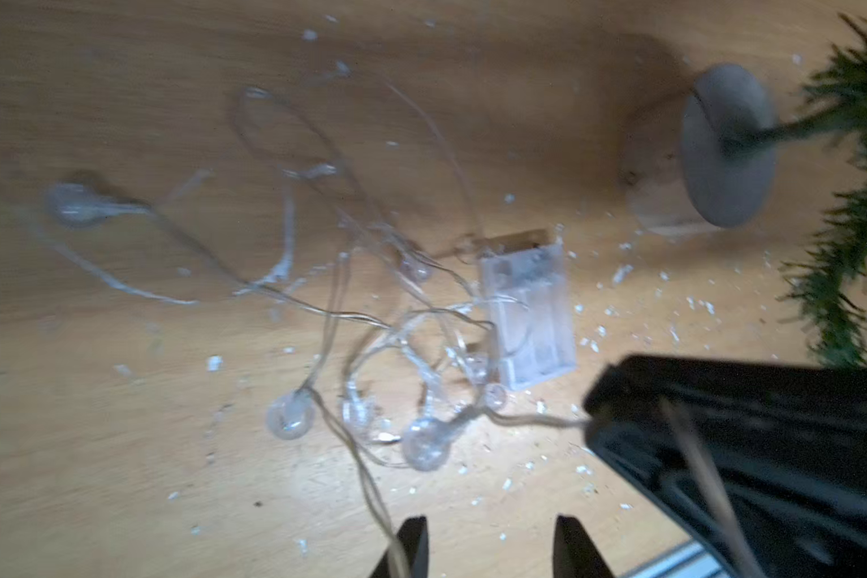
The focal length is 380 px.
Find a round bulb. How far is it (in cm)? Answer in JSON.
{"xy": [288, 420], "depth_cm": 19.8}
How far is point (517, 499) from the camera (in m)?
0.265
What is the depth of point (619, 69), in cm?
26.1
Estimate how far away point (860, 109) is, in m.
0.136
